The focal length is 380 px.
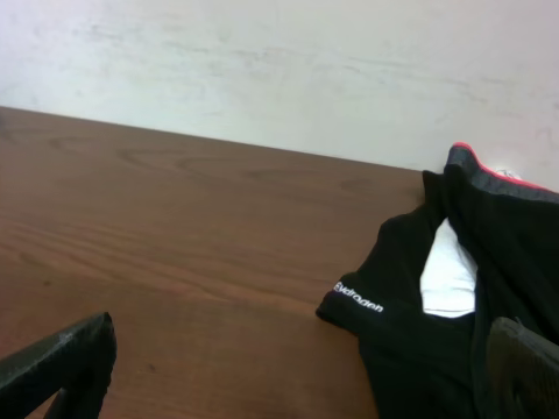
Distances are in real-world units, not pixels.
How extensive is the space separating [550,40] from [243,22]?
0.414 meters

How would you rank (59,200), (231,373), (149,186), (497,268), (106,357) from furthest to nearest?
1. (149,186)
2. (59,200)
3. (497,268)
4. (231,373)
5. (106,357)

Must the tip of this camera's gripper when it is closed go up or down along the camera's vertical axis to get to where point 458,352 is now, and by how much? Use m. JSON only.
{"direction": "down", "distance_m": 0.070}

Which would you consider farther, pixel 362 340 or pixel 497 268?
pixel 497 268

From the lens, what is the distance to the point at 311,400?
10.09 inches

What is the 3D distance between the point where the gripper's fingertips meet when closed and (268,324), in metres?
0.225

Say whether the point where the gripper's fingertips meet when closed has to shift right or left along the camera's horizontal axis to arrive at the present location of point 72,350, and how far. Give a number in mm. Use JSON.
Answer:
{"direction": "left", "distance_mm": 48}

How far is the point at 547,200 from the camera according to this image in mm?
448

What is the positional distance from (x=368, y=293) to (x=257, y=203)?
20.3 centimetres

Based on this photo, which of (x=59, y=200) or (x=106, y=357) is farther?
(x=59, y=200)

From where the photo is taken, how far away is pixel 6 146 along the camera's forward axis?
1.835ft

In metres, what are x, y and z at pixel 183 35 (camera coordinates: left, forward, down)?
(0.142, 0.567, -0.259)

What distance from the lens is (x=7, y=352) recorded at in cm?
27.6

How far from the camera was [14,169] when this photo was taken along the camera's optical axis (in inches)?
19.73

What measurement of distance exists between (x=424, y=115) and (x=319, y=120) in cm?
15.8

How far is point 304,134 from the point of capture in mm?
604

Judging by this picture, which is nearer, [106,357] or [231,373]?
[106,357]

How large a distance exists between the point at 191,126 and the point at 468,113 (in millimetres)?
435

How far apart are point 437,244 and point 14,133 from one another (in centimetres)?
62.7

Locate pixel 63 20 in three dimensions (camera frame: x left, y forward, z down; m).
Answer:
(0.332, 0.594, -0.291)

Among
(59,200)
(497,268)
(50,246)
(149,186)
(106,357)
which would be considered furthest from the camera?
(149,186)

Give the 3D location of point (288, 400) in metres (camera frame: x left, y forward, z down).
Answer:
(-0.006, 0.256, 0.130)

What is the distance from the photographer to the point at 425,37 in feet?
1.643

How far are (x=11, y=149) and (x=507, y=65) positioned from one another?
0.700 m

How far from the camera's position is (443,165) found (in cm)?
58.5

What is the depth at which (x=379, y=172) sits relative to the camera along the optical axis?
0.576m

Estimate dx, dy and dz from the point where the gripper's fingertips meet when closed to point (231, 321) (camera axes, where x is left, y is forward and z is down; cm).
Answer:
(4.4, 21.6, 5.7)
